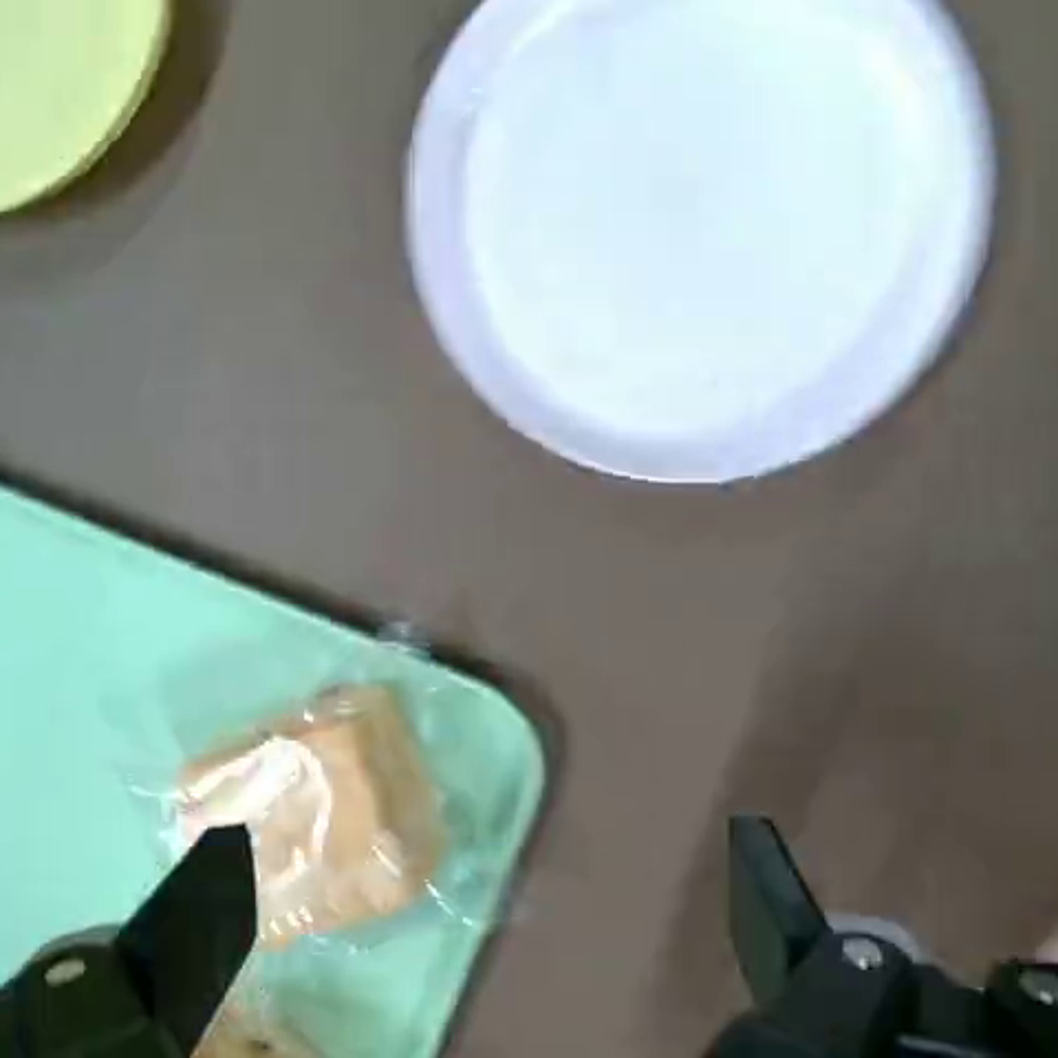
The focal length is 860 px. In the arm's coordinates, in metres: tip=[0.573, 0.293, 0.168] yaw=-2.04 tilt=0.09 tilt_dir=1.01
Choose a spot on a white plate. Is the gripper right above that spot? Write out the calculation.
White plate: at (697, 221)
Where the gripper would land: (564, 632)
Gap right in the picture ≈ 0.047 m
Gap up in the picture ≈ 0.145 m
Picture right, in the arm's axes = (cos(yaw), sin(yaw)) = (cos(-2.04), sin(-2.04)) = (-0.452, -0.892)
Picture up, in the arm's axes = (-sin(yaw), cos(yaw)) = (0.892, -0.452)
Move = gap right × picture right + gap up × picture up = 0.047 × (-0.452, -0.892) + 0.145 × (0.892, -0.452) = (0.108, -0.107) m
Target = tip + move = (0.573, 0.293) + (0.108, -0.107) = (0.681, 0.186) m
Distance to move = √(0.108² + (-0.107)²) = 0.152 m
Lined up (within 0.02 m)? 0.152 ≥ 0.02, so no
